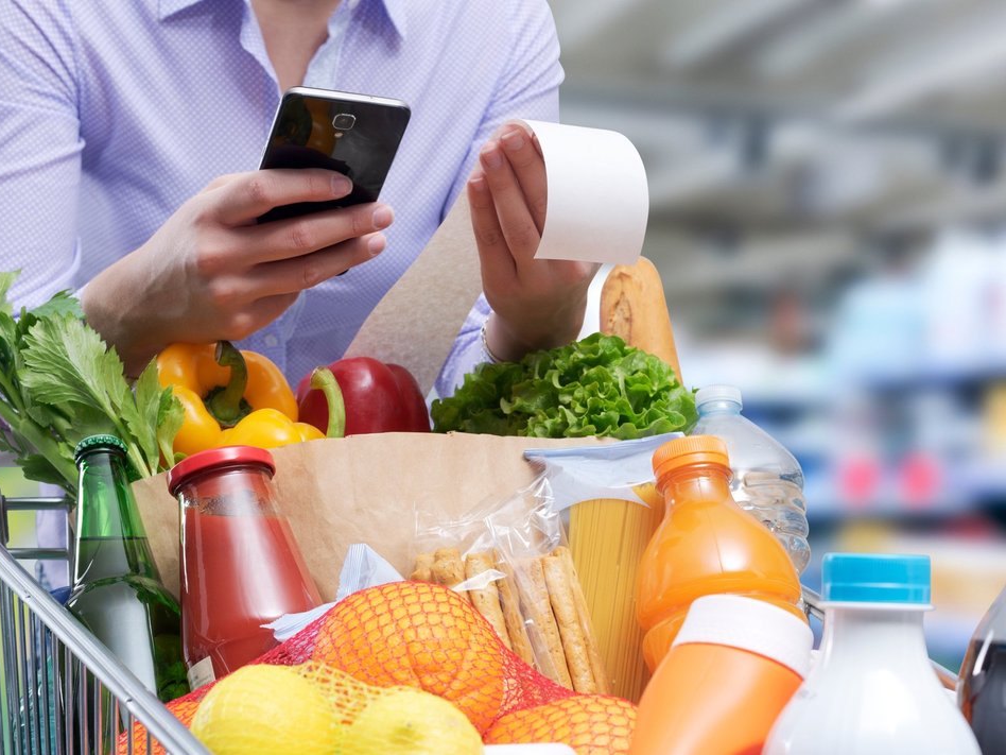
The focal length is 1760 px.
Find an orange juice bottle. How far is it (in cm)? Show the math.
Position in the image: (705, 545)
Endpoints: (656, 667), (705, 435)
Apparent size = sqrt((705 - 656)^2 + (667 - 435)^2) = 237 px
True size ≈ 11.3 cm
Distance = focal length * true size / apparent size = 1760 * 11.3 / 237 = 83.9 cm
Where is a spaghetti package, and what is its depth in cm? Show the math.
Position in the image: (609, 541)
Endpoints: (599, 446), (624, 697)
Apparent size = sqrt((624 - 599)^2 + (697 - 446)^2) = 252 px
True size ≈ 13.7 cm
Distance = focal length * true size / apparent size = 1760 * 13.7 / 252 = 95.7 cm
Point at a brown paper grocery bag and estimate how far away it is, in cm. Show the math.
Position in the image: (363, 494)
Endpoints: (149, 536), (596, 440)
Apparent size = sqrt((596 - 149)^2 + (536 - 440)^2) = 457 px
True size ≈ 25.3 cm
Distance = focal length * true size / apparent size = 1760 * 25.3 / 457 = 97.4 cm
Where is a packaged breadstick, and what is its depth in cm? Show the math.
Position in the image: (548, 587)
Endpoints: (517, 493), (584, 691)
Apparent size = sqrt((584 - 517)^2 + (691 - 493)^2) = 209 px
True size ≈ 11.0 cm
Distance = focal length * true size / apparent size = 1760 * 11.0 / 209 = 92.6 cm
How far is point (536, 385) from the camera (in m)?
1.098
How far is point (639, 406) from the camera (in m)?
1.050
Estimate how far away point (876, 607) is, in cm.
65.7
